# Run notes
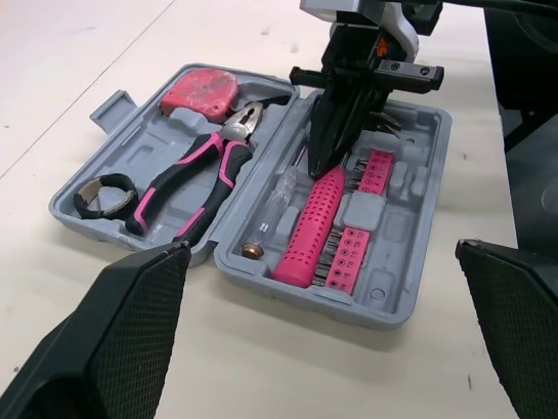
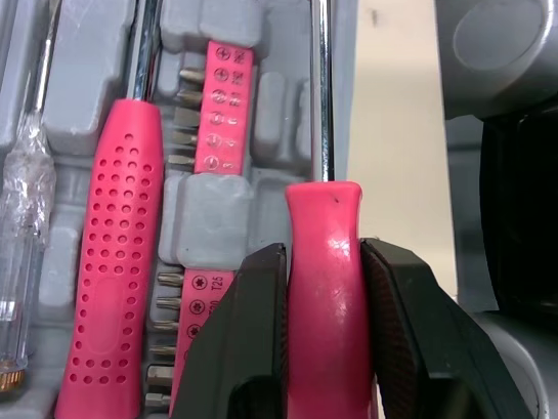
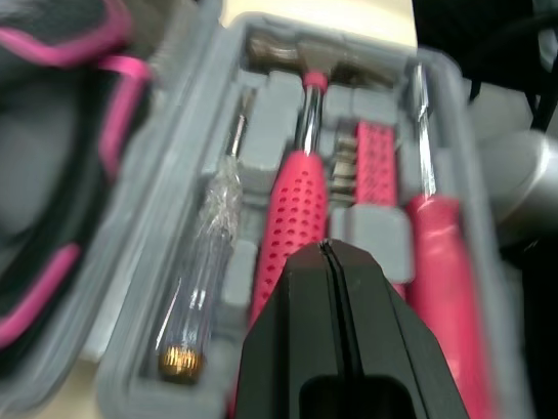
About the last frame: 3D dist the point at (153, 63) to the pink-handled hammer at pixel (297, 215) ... 0.09 m
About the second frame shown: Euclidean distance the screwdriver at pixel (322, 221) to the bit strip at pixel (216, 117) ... 0.07 m
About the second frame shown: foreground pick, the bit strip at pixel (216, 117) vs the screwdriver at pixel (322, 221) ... the screwdriver
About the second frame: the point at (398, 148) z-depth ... 0.17 m
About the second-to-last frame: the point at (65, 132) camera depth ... 0.13 m
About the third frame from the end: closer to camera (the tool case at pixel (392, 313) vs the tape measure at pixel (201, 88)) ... the tool case
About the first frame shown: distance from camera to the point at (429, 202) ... 0.26 m
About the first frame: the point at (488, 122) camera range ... 0.34 m
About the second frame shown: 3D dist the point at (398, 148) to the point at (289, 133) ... 0.05 m
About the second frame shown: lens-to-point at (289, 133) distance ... 0.14 m
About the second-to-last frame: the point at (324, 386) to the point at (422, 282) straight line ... 0.03 m
